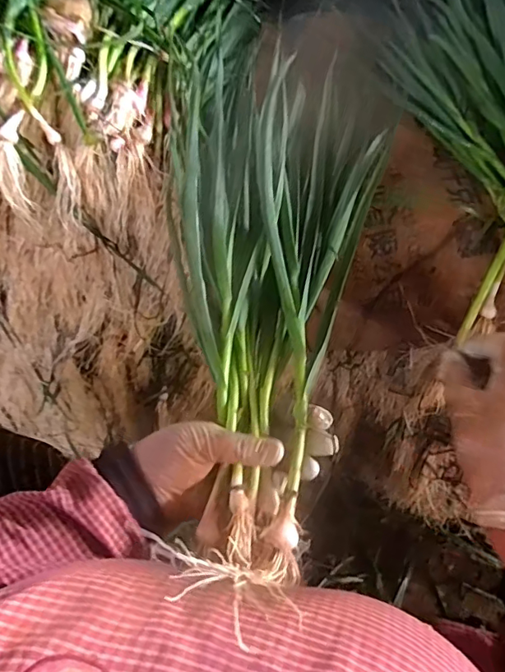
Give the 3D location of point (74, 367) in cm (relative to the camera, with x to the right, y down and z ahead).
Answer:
(-23.1, 4.1, 66.0)

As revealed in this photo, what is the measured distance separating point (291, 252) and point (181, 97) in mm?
216

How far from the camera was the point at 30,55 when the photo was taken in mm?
485

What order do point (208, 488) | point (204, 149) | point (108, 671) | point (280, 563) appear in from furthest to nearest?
1. point (204, 149)
2. point (208, 488)
3. point (280, 563)
4. point (108, 671)

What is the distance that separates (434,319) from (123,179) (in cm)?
32.4

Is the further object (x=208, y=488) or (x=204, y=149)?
(x=204, y=149)

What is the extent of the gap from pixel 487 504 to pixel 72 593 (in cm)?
25.9

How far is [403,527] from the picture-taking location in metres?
0.833

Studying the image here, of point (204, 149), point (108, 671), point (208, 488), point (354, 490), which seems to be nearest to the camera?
point (108, 671)

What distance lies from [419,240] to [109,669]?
40.9 centimetres

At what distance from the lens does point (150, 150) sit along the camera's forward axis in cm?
49.7

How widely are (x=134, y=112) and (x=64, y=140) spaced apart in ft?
0.235

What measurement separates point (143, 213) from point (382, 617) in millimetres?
401

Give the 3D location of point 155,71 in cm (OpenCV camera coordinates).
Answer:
(-10.1, -27.7, 53.1)

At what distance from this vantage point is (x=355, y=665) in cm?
23.6

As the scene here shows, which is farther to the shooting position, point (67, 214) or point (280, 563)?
point (67, 214)

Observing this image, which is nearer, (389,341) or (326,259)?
(326,259)

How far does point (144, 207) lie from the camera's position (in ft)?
1.648

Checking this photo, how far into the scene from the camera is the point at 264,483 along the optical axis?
14.38 inches

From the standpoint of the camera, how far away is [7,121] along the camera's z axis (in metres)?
0.468

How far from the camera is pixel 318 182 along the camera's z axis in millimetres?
490

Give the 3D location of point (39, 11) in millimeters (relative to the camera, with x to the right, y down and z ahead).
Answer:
(-210, -319, 498)

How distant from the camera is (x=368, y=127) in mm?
522
